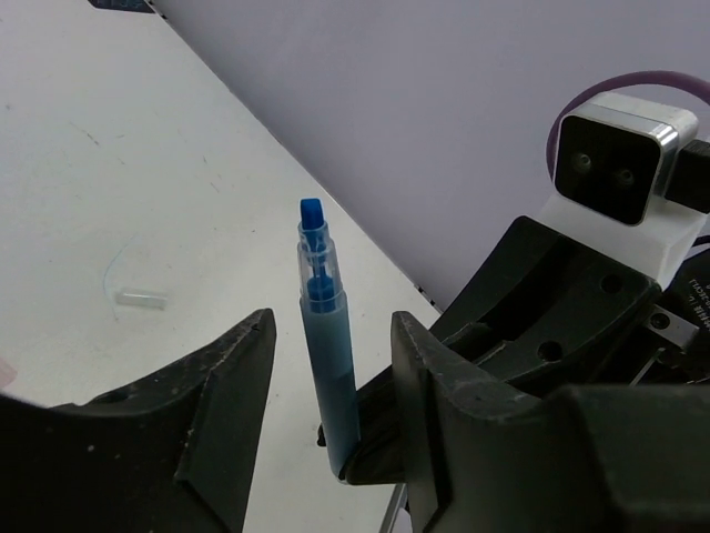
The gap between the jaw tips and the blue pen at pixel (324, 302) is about 53 mm.
